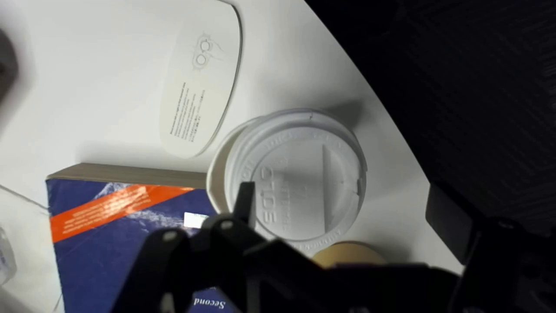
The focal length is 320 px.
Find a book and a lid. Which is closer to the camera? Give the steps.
Book: pixel (113, 202), depth ≈ 29.5 cm
Lid: pixel (296, 153), depth ≈ 18.1 cm
Comparison: 18.1 < 29.5
Closer to the camera: lid
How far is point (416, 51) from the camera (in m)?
1.045
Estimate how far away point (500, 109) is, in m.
1.055
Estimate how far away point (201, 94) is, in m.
0.305
